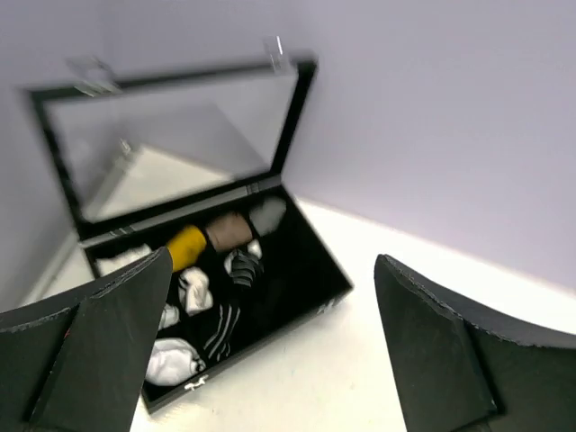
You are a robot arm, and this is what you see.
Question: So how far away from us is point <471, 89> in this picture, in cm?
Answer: Approximately 50.1 centimetres.

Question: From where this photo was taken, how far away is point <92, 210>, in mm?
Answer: Approximately 612 millimetres.

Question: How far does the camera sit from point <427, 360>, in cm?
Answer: Approximately 9.3 centimetres.

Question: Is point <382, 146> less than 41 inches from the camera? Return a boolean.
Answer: True

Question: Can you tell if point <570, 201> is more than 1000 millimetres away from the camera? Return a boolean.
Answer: False

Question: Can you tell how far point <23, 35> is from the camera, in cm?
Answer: Approximately 37.8 centimetres.

